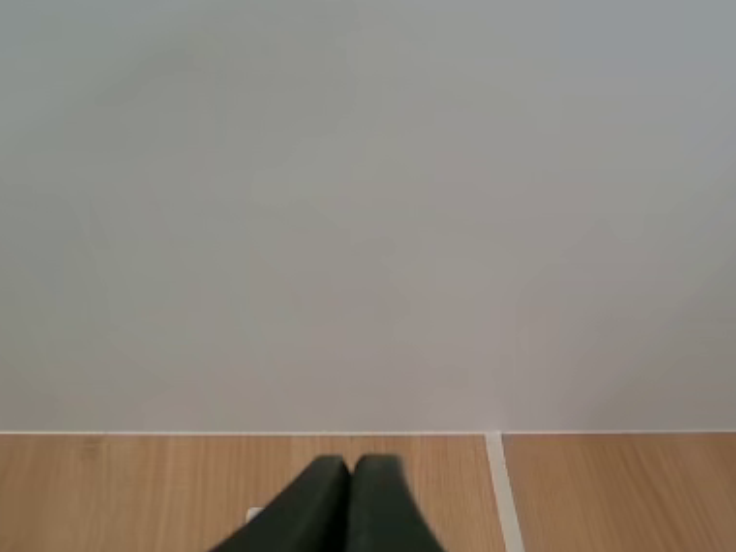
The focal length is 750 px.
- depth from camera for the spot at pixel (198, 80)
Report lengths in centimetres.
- 34.0 centimetres
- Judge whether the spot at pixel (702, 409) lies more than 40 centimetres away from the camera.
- yes
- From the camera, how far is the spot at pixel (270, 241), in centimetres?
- 40.9 centimetres
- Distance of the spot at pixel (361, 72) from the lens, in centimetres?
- 33.8 centimetres
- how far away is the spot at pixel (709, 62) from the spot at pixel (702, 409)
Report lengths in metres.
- 0.295 metres
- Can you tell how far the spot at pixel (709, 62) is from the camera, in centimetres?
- 33.6 centimetres
